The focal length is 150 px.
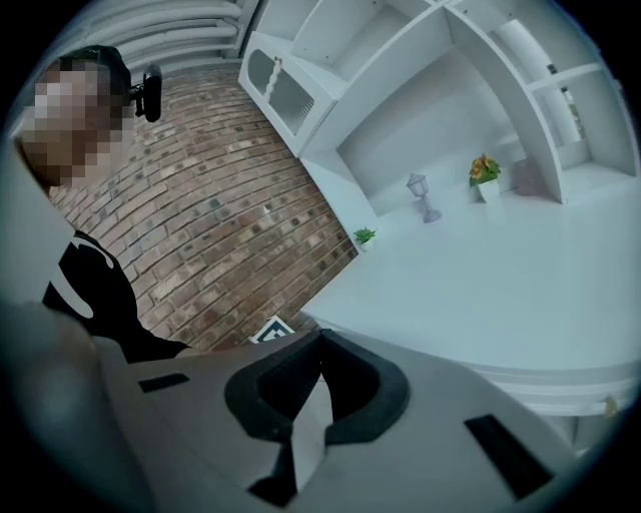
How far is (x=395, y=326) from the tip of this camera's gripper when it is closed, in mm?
192

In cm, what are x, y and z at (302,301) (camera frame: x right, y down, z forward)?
(-8.1, 19.6, 63.8)

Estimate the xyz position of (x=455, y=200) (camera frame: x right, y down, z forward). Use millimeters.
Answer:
(500, -206, 442)

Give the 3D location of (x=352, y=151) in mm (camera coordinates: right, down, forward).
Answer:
(155, -532, 680)

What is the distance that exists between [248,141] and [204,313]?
79.0cm

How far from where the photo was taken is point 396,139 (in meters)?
0.520

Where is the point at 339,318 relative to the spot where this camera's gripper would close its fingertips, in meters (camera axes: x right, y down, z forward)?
(0.048, 0.095, 0.237)

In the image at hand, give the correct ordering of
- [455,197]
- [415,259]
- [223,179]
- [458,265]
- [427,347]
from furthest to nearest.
1. [223,179]
2. [455,197]
3. [415,259]
4. [458,265]
5. [427,347]

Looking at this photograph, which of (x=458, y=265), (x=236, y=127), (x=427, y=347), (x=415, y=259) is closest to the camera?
(x=427, y=347)

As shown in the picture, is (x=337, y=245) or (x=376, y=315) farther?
(x=337, y=245)

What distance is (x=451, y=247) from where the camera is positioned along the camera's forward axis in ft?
1.024

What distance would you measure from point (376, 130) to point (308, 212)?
500 mm

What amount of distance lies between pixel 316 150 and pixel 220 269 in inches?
25.15

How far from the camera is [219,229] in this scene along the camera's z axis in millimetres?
507

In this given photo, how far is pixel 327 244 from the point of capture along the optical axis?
2.460 feet

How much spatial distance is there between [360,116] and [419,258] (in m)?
0.598

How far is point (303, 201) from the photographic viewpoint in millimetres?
720

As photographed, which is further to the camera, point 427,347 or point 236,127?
point 236,127

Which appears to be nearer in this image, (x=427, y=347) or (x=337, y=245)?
(x=427, y=347)

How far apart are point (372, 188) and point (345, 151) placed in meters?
0.244

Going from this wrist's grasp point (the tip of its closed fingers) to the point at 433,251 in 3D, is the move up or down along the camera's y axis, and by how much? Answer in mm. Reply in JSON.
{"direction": "up", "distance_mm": 63}

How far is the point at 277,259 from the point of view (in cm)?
61.1

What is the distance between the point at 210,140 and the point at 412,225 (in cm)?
99.8

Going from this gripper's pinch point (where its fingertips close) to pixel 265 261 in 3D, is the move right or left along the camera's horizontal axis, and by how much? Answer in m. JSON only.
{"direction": "left", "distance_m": 0.216}

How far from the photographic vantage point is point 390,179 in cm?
64.5

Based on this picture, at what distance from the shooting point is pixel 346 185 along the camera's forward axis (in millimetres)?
689

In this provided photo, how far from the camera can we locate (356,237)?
648 millimetres
